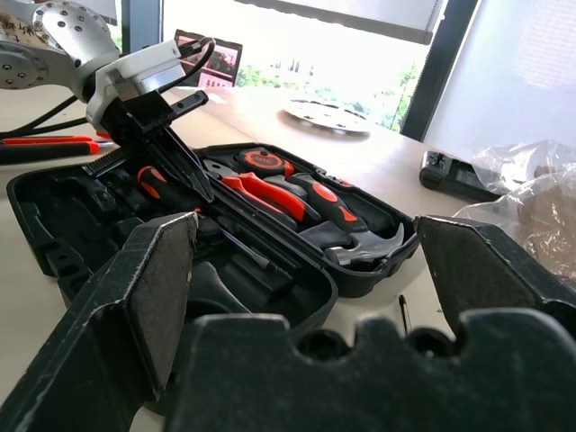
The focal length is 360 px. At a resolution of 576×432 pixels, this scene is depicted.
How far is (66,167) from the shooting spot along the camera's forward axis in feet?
0.923

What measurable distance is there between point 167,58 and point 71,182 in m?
0.122

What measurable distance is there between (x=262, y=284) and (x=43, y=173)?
0.192 metres

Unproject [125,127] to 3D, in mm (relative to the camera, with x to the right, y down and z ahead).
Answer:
(-128, -70, 286)

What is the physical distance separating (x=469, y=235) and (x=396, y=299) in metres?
0.218

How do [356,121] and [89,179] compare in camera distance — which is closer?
[89,179]

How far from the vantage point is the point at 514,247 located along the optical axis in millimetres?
70

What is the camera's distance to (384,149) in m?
0.680

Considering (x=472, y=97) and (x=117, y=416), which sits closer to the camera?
(x=117, y=416)

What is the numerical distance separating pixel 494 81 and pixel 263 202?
2.066ft

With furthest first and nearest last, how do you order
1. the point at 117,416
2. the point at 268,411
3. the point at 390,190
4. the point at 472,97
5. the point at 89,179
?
the point at 472,97 → the point at 390,190 → the point at 89,179 → the point at 117,416 → the point at 268,411

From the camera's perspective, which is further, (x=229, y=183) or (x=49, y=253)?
(x=229, y=183)

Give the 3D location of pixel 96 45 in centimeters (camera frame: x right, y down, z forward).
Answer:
(-15.2, -13.6, 28.5)

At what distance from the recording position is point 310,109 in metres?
0.790

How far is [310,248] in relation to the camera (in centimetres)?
26.1

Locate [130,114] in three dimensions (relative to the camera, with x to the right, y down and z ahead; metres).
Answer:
(-0.119, -0.077, 0.275)

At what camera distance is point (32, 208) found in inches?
9.41

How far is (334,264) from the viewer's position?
250 millimetres

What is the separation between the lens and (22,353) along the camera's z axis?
18.1cm

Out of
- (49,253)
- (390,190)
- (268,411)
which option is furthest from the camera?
(390,190)

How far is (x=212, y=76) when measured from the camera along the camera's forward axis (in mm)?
993

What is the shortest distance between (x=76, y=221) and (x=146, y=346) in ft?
0.733

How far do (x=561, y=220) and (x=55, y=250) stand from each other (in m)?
0.361
